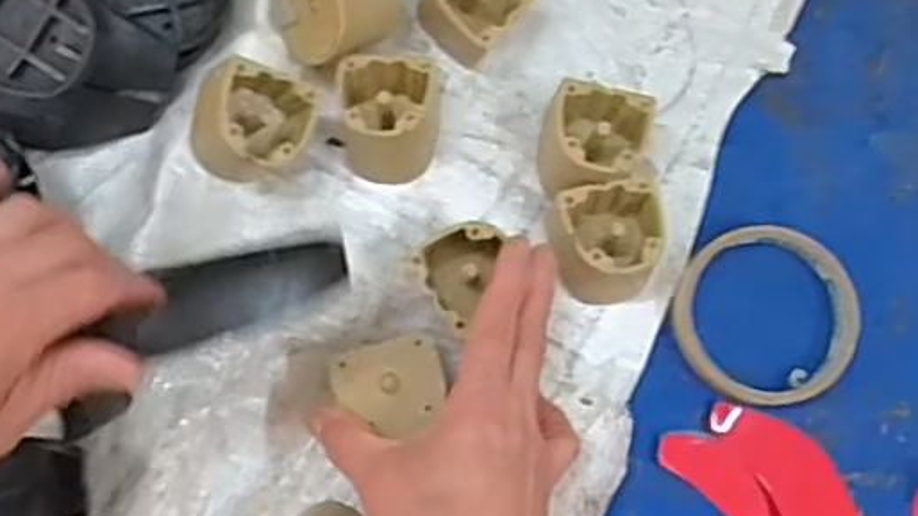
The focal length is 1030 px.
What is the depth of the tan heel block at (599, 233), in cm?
48.8
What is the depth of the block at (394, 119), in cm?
50.2
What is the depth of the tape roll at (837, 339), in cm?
49.7
